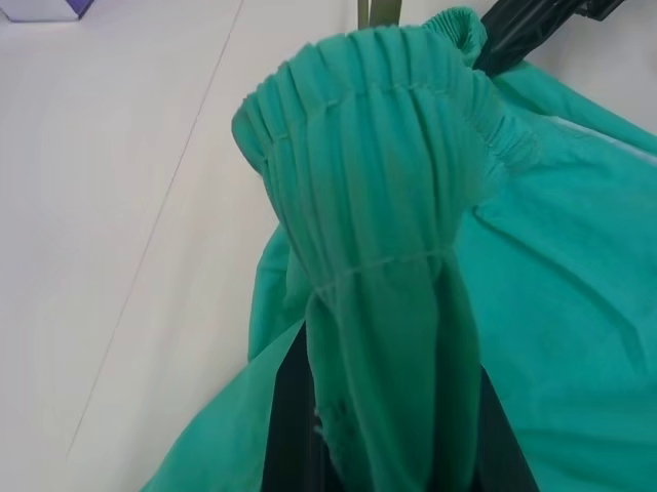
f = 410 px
gathered waistband pixel:
[380, 153]
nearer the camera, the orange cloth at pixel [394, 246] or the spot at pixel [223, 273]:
not in frame
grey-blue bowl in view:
0
